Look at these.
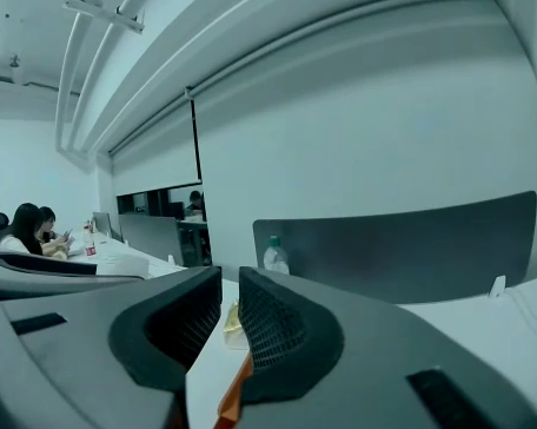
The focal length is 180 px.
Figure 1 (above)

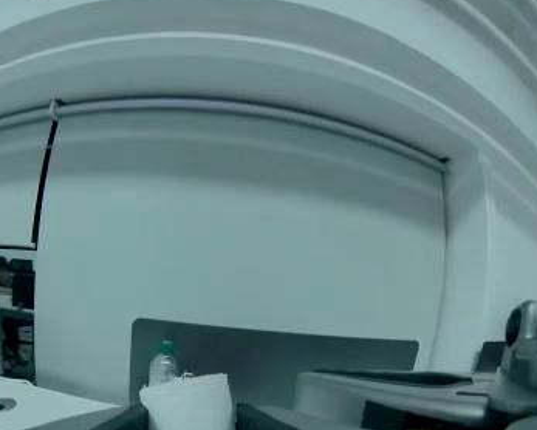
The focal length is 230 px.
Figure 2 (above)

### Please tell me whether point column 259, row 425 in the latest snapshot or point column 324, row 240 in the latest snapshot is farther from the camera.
Point column 324, row 240 in the latest snapshot

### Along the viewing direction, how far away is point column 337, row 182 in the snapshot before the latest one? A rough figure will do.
71 cm

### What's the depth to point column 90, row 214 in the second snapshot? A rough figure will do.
72 cm

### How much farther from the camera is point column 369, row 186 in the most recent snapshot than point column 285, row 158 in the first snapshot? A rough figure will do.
26 cm

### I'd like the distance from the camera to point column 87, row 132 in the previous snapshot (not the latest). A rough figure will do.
138 cm

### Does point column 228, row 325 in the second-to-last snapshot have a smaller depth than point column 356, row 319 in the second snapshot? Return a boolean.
True

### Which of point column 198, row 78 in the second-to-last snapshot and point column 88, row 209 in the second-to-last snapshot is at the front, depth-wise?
Point column 198, row 78 in the second-to-last snapshot

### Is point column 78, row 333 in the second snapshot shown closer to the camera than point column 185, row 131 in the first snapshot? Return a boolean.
True

